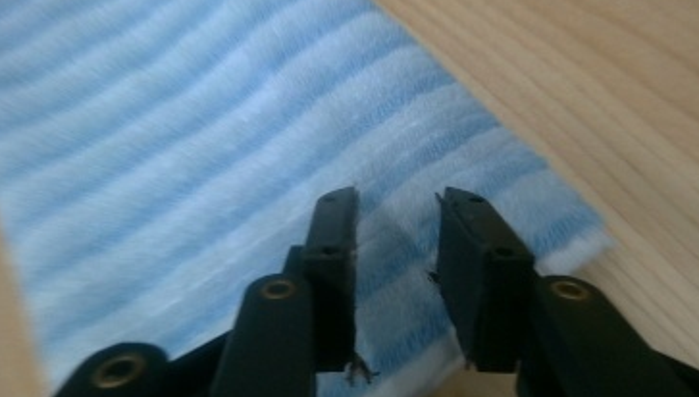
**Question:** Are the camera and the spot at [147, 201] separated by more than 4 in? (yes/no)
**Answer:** Yes.

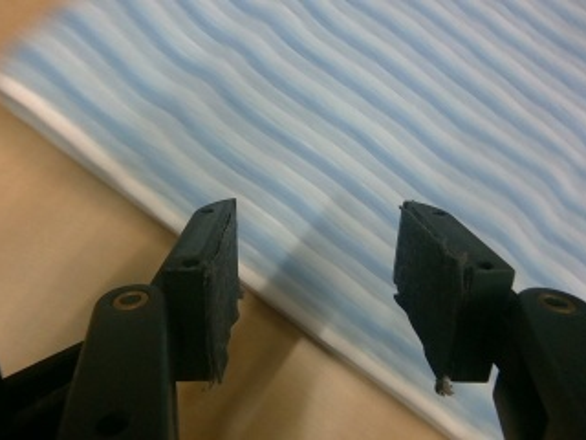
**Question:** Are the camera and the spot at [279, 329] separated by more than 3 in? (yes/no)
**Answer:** Yes.

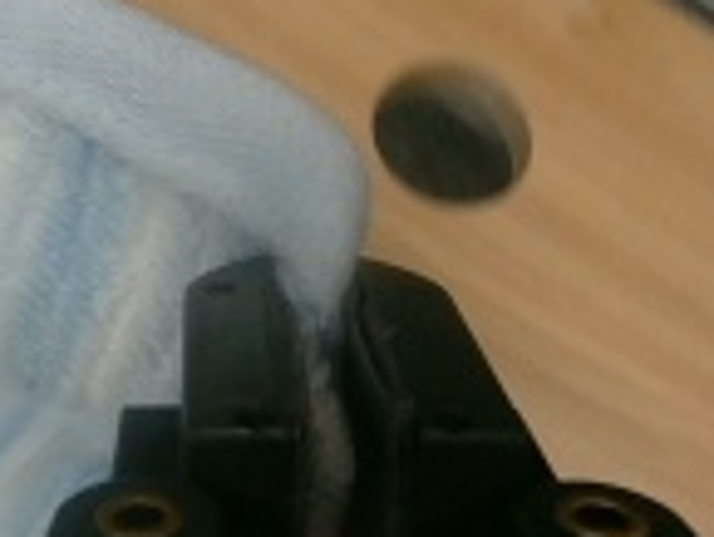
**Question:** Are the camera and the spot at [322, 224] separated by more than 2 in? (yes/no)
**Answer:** Yes.

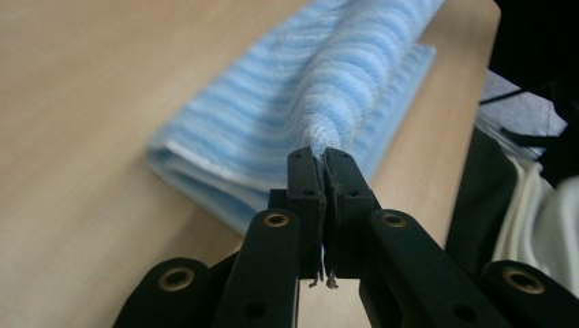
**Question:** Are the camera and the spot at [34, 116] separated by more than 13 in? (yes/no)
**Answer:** No.

